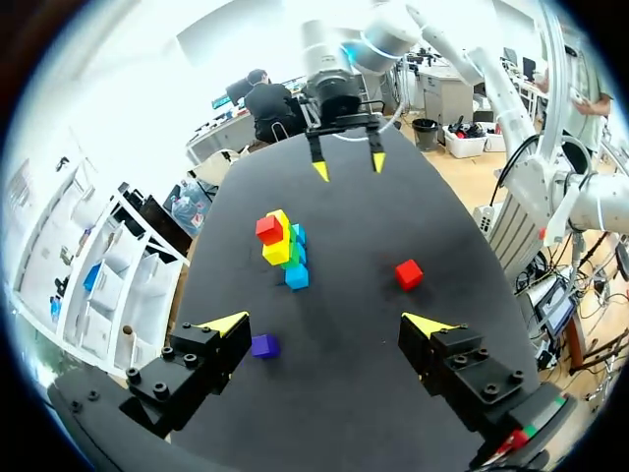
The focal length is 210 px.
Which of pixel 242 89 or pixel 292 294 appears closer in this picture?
pixel 292 294

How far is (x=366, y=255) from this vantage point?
1.153ft

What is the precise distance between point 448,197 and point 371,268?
23.2 centimetres

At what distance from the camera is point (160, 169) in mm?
2026

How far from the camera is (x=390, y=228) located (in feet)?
1.21

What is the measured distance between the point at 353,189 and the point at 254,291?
311mm

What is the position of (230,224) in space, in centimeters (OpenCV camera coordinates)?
(-25.9, -4.3, 53.3)

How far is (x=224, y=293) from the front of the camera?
390mm

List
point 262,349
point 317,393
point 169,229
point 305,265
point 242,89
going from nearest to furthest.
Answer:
point 317,393 < point 262,349 < point 305,265 < point 169,229 < point 242,89

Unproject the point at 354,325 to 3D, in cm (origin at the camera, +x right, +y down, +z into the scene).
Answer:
(4.4, 12.5, 28.3)

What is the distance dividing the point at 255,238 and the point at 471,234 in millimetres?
456

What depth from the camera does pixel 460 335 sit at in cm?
6.2

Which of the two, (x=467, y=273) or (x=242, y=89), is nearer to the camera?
(x=467, y=273)

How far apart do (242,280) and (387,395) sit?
0.34m

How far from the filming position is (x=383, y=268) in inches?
12.82

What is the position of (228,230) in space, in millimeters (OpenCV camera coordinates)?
(-257, -26, 517)

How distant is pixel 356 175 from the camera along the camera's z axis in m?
0.50

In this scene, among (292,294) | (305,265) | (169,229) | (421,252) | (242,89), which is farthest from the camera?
(242,89)

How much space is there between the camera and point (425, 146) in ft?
5.55

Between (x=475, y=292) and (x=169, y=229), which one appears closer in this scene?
(x=475, y=292)

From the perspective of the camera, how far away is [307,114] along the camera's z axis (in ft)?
7.19

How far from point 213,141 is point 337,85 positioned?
3454 millimetres

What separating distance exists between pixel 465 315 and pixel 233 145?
3.65 metres
